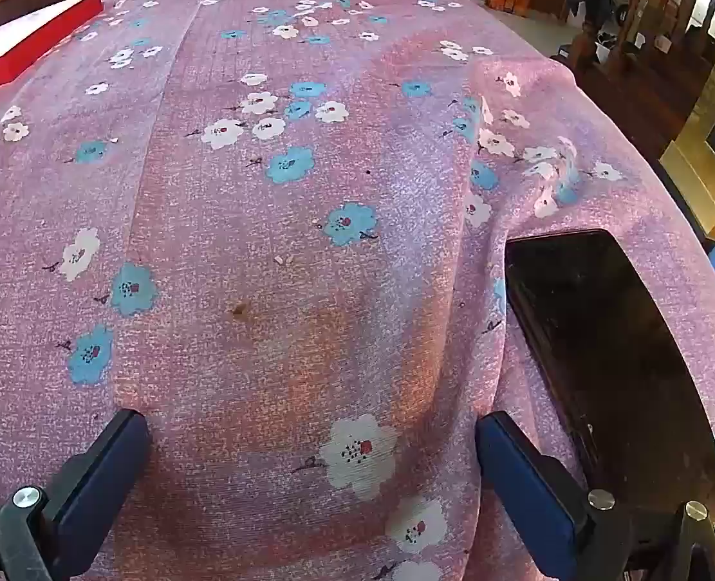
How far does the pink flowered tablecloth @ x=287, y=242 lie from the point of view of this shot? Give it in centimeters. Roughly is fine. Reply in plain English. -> I'd say 15 cm.
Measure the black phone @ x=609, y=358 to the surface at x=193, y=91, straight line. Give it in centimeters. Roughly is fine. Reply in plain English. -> Best guess: 27 cm.
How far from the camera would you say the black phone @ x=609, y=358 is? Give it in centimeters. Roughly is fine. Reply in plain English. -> 13 cm, roughly.
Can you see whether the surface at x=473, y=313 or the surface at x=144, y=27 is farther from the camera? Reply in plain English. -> Looks like the surface at x=144, y=27.
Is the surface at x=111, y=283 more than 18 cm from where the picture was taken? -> No.
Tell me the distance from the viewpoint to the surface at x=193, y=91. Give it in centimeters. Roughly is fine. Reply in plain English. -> I'd say 22 cm.
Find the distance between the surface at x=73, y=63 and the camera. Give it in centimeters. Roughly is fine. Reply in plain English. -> Roughly 26 cm from the viewpoint.
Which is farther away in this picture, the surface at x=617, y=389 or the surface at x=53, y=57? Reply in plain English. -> My answer is the surface at x=53, y=57.
